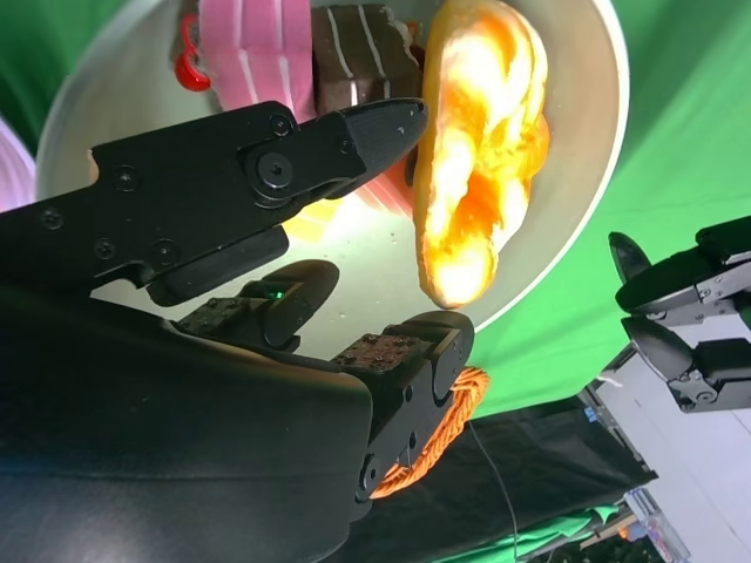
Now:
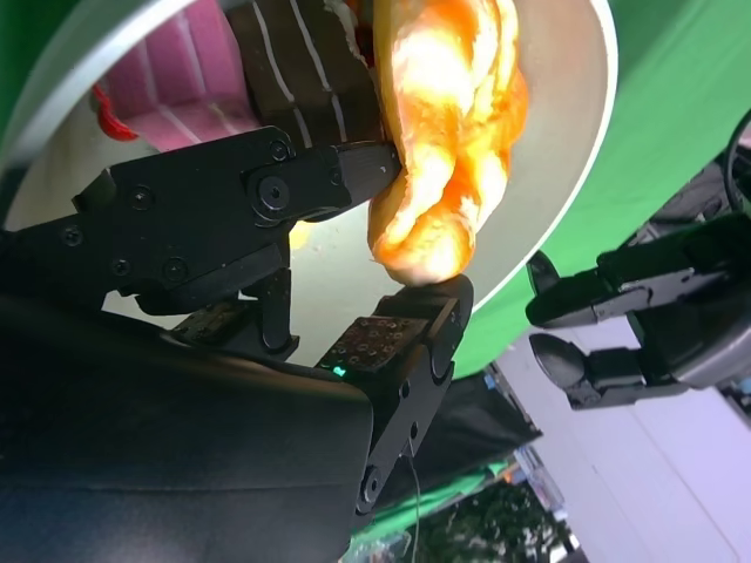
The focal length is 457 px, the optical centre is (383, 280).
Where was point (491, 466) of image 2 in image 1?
[597, 508]
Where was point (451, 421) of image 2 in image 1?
[548, 454]
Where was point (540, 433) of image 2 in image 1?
[654, 475]
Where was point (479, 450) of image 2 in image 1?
[581, 488]
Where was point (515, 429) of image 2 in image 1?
[625, 469]
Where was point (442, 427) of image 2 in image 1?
[539, 461]
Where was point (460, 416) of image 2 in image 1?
[559, 451]
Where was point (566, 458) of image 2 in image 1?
[693, 512]
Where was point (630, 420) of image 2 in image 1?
out of view
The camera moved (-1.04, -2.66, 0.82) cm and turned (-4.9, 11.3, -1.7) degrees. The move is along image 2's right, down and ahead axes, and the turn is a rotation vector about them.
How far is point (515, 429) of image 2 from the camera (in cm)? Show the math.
Same point in image 1: (625, 469)
Lens distortion: small
Corrected for the turn = (625, 469) rotated by (4.9, -11.3, 1.7) degrees = (510, 417)
Disparity in y = 417 - 429 = -12 px
Pixels from centre = 417 - 280 = 137 px
Depth = (focal length * move down - pixels from centre * move ahead) / disparity = (457 * (-2.66) - 137 * 0.82) / (-12) = (-1215.62 - 112.34) / (-12) = -1327.96 / (-12) = 110.7 cm
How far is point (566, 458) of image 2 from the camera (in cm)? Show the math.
Same point in image 1: (693, 512)
Lens distortion: small
Corrected for the turn = (693, 512) rotated by (4.9, -11.3, 1.7) degrees = (562, 451)
Disparity in y = 451 - 458 = -7 px, too small to triangulate
Depth ≈ 245.6 cm
